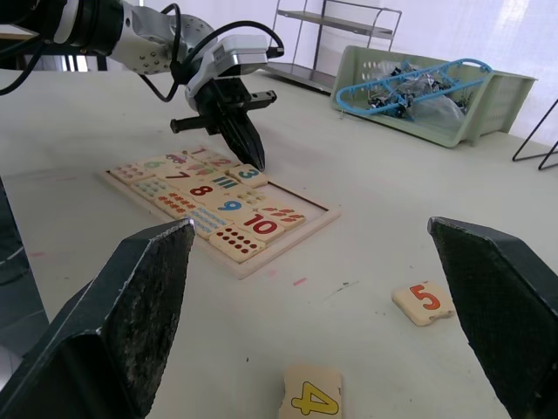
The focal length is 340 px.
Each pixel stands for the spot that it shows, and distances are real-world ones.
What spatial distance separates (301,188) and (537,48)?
64.5cm

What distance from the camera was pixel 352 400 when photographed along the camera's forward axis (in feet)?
0.52

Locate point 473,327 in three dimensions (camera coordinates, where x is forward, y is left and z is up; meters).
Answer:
(0.081, -0.047, -0.029)

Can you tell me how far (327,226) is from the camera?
28.6cm

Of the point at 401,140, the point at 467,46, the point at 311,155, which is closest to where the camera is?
the point at 311,155

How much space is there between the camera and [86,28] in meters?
0.32

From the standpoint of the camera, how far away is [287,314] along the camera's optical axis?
0.20 meters

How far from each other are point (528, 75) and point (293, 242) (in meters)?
0.70

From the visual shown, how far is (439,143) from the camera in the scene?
514 millimetres

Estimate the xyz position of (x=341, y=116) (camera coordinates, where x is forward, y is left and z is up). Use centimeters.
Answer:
(59.8, -11.1, 16.1)

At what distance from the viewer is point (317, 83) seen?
2.468 feet

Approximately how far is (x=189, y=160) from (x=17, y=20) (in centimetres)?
18.6

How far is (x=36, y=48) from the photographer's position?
1.114ft

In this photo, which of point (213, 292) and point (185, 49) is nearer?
point (213, 292)

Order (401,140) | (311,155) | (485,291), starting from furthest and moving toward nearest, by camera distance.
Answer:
(401,140) → (311,155) → (485,291)

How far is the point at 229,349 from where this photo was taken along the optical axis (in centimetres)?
17.4

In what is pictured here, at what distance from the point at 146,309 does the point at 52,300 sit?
0.16 meters

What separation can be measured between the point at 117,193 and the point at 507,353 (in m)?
0.30

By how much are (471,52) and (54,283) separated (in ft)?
2.83

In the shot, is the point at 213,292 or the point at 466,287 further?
the point at 213,292

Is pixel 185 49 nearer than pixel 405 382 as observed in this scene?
No

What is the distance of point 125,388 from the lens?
0.06m

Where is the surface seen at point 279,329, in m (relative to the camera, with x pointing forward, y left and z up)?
(0.189, -0.001, -0.068)
